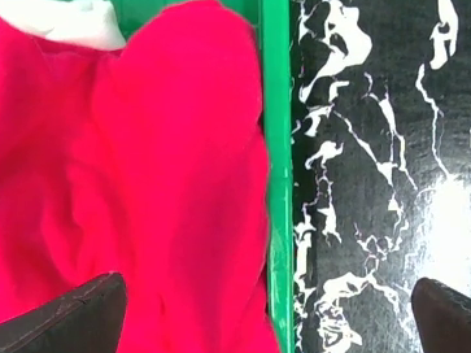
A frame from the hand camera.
> For someone standing in front of the camera and facing it, is the red cloth at pixel (33, 165) to their right or left?
right
> What sign is the red cloth at pixel (33, 165)'s horizontal offset from centre if leftward counts as positive, positive or negative?
positive
